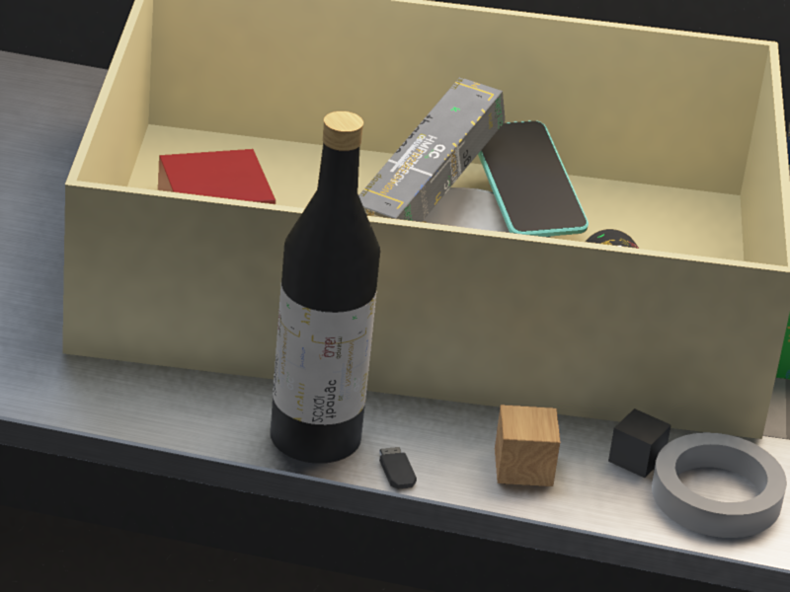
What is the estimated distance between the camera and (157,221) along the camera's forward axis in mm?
2041

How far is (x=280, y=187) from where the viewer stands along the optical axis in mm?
2371

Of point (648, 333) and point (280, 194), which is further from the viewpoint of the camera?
point (280, 194)

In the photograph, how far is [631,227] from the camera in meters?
2.368

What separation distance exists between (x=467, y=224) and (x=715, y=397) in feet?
1.131

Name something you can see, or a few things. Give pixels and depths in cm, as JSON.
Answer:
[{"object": "box", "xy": [435, 153], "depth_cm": 225.3}]

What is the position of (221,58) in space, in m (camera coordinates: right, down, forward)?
(-0.167, -0.229, 2.399)

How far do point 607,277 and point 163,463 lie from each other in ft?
1.292

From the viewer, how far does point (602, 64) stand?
7.767 feet

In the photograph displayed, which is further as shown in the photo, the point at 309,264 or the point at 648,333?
the point at 648,333

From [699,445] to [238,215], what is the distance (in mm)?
425

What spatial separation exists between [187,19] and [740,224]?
22.27 inches

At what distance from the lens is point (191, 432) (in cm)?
204.8

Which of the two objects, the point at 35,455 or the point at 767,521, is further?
the point at 35,455

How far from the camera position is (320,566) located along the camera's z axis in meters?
3.125

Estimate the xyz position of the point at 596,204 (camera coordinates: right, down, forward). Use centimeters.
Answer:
(19.5, -8.8, 239.6)

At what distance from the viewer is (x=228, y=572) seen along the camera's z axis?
310.5cm

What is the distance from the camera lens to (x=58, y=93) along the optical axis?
2.488 metres
